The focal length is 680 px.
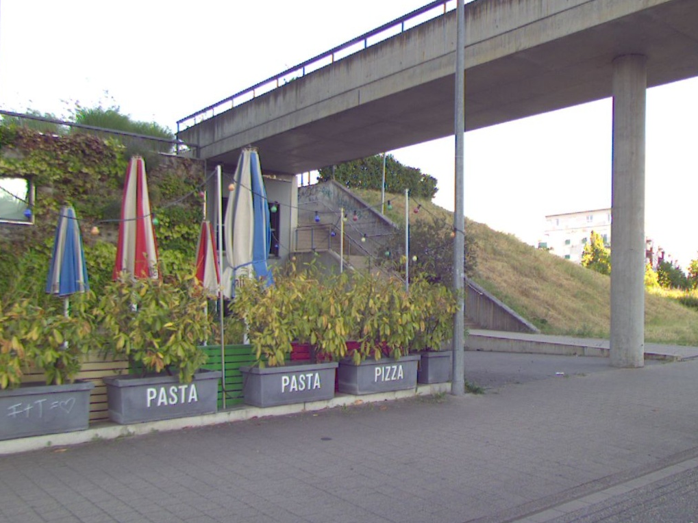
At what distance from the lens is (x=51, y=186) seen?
1937 centimetres

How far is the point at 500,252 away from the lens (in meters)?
27.1

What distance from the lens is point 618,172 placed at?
40.3 feet

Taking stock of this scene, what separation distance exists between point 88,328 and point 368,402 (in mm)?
3248

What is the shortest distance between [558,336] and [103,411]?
43.8 feet

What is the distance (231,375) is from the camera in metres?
7.61

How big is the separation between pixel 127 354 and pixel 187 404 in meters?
0.78

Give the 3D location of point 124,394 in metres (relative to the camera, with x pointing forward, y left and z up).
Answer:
(6.44, 2.08, -1.20)

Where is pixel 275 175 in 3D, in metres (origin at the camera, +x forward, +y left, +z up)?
(24.01, 2.52, 2.87)

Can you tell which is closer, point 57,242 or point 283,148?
point 57,242

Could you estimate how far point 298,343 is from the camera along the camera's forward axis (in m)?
8.15

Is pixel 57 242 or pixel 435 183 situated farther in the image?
pixel 435 183

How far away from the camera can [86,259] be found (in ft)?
64.0

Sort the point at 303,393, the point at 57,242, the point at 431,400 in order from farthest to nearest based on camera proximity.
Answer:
1. the point at 57,242
2. the point at 431,400
3. the point at 303,393

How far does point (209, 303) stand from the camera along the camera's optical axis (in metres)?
6.85

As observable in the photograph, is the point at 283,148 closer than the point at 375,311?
No

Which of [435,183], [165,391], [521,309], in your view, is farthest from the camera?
[435,183]

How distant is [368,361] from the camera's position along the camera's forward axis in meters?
8.13

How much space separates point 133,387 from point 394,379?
321cm

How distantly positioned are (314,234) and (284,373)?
635 inches

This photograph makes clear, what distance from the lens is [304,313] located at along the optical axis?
8048 mm

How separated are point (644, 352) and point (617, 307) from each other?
1.94 metres

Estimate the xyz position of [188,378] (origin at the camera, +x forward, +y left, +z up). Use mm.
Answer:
(6706, 1560, -1100)
